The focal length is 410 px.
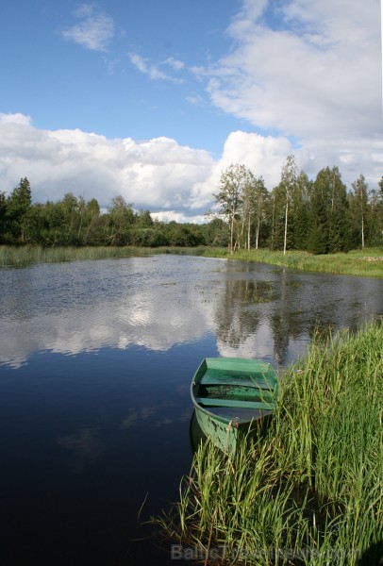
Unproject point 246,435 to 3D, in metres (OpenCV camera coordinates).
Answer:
(0.72, 1.97, 5.36)

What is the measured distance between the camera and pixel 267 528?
166 inches

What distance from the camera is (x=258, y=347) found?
12680 millimetres

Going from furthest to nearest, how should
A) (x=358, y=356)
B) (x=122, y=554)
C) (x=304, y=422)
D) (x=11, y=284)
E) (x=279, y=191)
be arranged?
(x=279, y=191) > (x=11, y=284) > (x=358, y=356) > (x=304, y=422) > (x=122, y=554)

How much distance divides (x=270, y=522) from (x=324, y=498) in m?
1.27

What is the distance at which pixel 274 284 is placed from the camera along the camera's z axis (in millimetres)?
29188

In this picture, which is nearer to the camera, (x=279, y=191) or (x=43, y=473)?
(x=43, y=473)

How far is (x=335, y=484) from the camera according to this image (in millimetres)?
4891

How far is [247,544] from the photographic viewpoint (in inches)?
160

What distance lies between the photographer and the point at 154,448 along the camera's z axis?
6656mm

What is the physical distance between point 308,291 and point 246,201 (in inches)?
1734

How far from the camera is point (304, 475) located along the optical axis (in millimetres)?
5270

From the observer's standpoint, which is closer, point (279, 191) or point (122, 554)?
point (122, 554)

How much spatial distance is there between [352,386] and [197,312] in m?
12.2

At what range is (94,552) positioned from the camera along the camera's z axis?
14.7 ft

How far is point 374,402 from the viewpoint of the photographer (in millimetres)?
5590

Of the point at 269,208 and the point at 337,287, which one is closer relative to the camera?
the point at 337,287

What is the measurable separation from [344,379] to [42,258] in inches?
1697

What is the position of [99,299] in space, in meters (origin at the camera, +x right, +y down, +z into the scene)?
(-4.74, 0.85, 21.30)

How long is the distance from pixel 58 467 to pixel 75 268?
33.1 metres

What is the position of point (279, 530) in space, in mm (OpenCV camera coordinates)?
(840, 2359, 3938)

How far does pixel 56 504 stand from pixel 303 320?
532 inches

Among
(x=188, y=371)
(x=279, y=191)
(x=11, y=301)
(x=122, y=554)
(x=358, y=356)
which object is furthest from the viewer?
(x=279, y=191)
